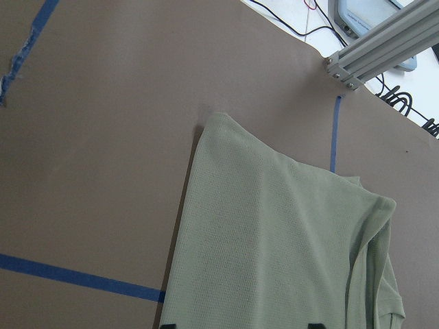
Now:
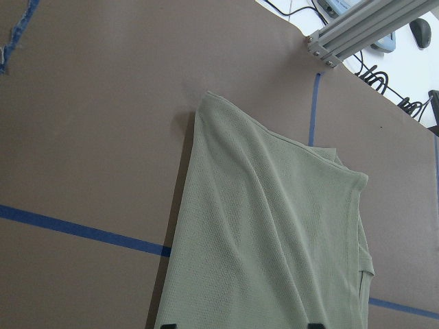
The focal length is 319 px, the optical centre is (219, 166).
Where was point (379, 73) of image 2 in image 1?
[402, 94]
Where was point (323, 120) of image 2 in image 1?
[345, 146]
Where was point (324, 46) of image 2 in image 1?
[344, 68]
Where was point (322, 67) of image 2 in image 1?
[342, 89]
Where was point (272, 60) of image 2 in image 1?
[289, 84]
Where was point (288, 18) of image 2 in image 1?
[304, 38]
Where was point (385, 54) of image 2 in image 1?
[405, 73]
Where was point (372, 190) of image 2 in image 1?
[400, 221]
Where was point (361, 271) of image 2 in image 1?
[390, 314]
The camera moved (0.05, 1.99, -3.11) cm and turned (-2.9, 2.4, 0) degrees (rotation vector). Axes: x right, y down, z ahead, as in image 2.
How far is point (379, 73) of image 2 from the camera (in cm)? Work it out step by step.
Match in image 1: (402, 94)
Lens distortion: small
With the camera's turn undone = (402, 94) rotated by (2.9, -2.4, 0) degrees = (387, 79)
Parallax in x = 387 - 379 = 8 px, too small to triangulate
Depth ≈ 72.3 cm
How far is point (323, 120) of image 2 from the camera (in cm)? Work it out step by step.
Match in image 1: (345, 146)
Lens distortion: small
With the camera's turn undone = (345, 146) rotated by (2.9, -2.4, 0) degrees = (330, 130)
Parallax in y = 130 - 120 = 10 px
Pixels from centre = 130 - 166 = -36 px
Depth = (focal length · move down - pixels from centre · move ahead) / parallax = (319 · 1.99 - (-36) · (-3.11)) / 10 = (634.81 - 111.96) / 10 = 522.85 / 10 = 52.3 cm
